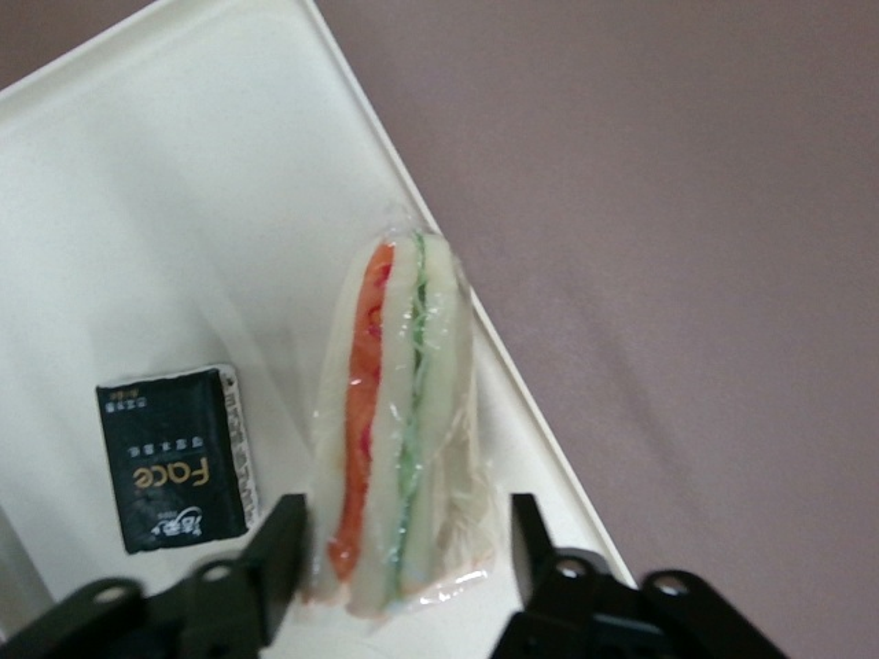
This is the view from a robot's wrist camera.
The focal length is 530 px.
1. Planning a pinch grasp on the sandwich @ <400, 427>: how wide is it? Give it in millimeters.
59 millimeters
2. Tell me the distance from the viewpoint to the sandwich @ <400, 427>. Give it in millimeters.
172 millimeters
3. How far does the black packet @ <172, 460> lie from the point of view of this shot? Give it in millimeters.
222 millimeters
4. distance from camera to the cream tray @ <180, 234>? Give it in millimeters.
248 millimeters
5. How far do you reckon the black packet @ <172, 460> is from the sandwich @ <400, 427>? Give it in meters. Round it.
0.11 meters
